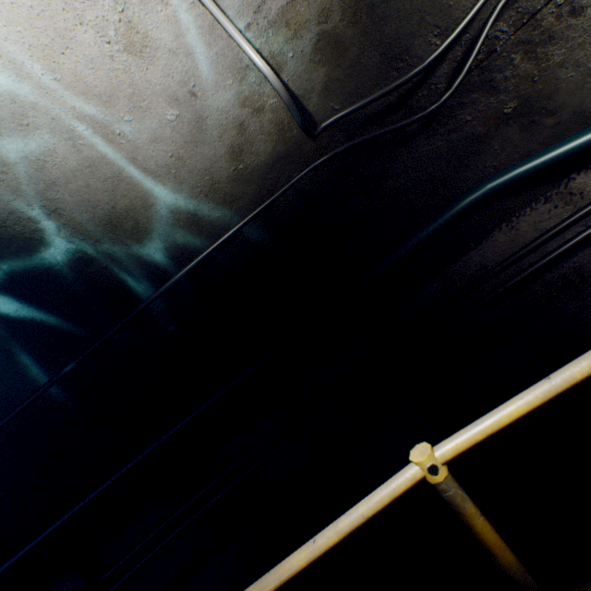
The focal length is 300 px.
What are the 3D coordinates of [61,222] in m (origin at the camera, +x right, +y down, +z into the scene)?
(-1.40, -0.44, 1.76)

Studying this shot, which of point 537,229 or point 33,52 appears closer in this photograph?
point 33,52

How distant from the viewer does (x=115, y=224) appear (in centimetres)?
186

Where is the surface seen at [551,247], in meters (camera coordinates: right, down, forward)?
(1.67, -0.32, 1.92)

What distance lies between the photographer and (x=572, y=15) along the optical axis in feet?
5.45

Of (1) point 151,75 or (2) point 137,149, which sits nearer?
(1) point 151,75

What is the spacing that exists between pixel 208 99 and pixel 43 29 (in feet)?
2.42

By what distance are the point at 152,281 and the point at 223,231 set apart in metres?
0.60

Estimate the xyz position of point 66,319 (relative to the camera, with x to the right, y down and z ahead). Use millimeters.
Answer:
(-1548, 159, 1993)

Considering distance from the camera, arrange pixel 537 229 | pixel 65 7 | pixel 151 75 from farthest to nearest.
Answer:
pixel 537 229
pixel 151 75
pixel 65 7

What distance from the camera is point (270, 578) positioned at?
0.81m

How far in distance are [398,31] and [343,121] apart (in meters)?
0.54

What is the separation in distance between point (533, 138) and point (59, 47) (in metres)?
2.65

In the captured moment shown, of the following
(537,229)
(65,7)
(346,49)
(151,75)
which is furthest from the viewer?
(537,229)

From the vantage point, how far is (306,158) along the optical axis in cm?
194

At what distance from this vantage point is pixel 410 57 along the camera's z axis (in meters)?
1.78

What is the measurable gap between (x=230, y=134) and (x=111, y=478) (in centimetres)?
239

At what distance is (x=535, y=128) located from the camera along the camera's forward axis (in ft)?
6.07

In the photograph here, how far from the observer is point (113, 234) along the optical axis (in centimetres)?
188

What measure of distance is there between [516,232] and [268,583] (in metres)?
2.26

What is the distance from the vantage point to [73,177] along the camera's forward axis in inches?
66.2

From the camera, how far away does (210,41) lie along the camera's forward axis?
1.57 m

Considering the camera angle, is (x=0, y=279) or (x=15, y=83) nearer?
(x=15, y=83)
